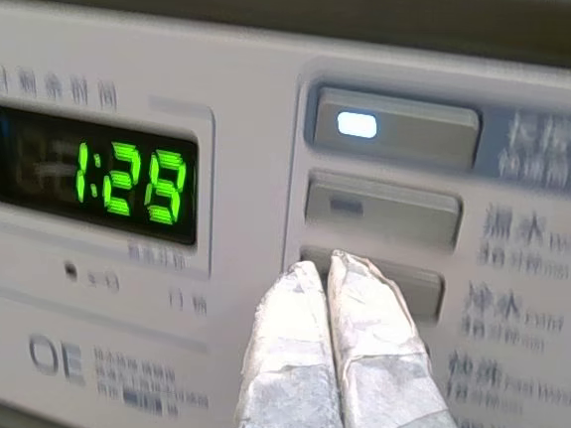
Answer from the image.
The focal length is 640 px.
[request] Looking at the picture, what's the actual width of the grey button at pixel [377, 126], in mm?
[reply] Approximately 11 mm.
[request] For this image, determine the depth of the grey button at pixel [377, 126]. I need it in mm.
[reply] Approximately 122 mm.
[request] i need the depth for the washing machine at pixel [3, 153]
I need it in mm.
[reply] Approximately 153 mm.
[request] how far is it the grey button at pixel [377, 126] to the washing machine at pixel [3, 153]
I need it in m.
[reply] Approximately 0.089 m.
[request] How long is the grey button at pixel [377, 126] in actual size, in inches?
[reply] Approximately 1.2 in.
